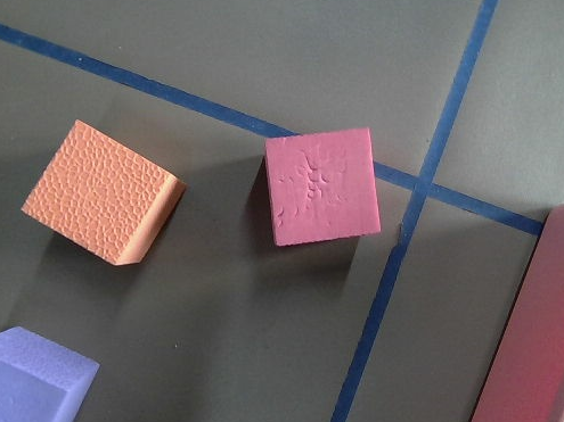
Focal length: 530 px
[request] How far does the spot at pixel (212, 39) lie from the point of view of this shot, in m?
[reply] 0.359 m
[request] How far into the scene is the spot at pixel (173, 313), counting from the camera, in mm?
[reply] 349 mm
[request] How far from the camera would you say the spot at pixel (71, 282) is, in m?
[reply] 0.348 m
